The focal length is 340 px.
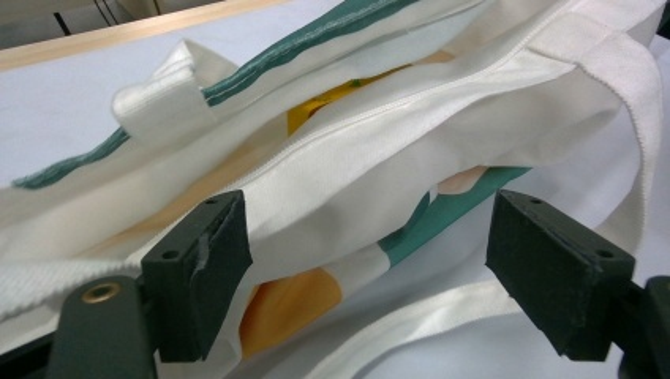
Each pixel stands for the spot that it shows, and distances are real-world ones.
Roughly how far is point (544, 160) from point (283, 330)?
0.646ft

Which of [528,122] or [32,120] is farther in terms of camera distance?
[32,120]

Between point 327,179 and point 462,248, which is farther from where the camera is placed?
point 462,248

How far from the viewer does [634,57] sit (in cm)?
13.1

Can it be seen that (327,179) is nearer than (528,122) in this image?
Yes

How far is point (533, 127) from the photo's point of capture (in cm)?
18.0

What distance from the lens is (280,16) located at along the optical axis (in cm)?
40.8

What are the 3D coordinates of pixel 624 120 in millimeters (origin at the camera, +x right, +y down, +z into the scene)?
(285, -68, 335)

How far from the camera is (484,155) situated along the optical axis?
0.603ft

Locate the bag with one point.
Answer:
(441, 101)

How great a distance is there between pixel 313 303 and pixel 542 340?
14.1 cm

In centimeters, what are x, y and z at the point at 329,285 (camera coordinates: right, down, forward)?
(-0.3, 5.5, 19.7)

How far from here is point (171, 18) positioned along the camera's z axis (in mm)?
422

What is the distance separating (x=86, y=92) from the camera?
30.5cm

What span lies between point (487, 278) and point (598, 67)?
0.465 feet

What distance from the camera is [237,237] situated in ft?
0.291

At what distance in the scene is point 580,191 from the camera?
10.95 inches

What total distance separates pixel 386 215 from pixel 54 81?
33.9 cm
